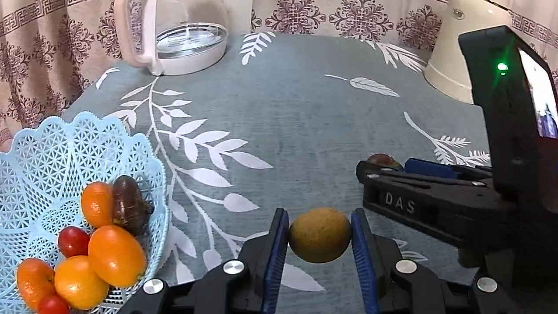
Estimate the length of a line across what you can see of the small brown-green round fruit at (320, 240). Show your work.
True span ≈ 2.5 cm
Endpoints: (320, 207), (320, 263)
Span in pixels = 263 - 207 = 56 px
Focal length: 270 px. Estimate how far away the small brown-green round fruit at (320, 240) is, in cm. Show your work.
Depth = focal length · true span / span in pixels = 270 · 2.5 / 56 = 12.1 cm
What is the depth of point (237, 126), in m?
0.287
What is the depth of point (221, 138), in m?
0.269
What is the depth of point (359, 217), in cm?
11.4
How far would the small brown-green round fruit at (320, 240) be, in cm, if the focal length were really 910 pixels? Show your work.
Depth = focal length · true span / span in pixels = 910 · 2.5 / 56 = 40.6 cm
